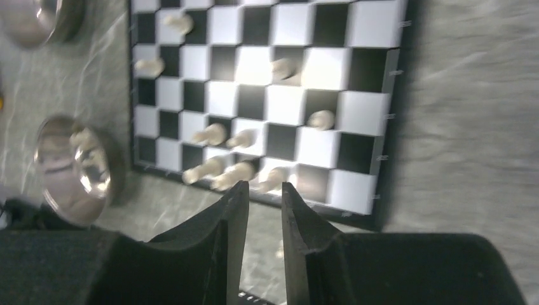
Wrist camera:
### To get closer to the white pawn at (212, 168), which way should the gripper slide sideways in the camera's view, right or left?
left

### If a scanner bar swept this photo starting at its right side, which would it pass over sooner, the small cream pawn at (322, 117) or the white pawn at (212, 168)?
the small cream pawn

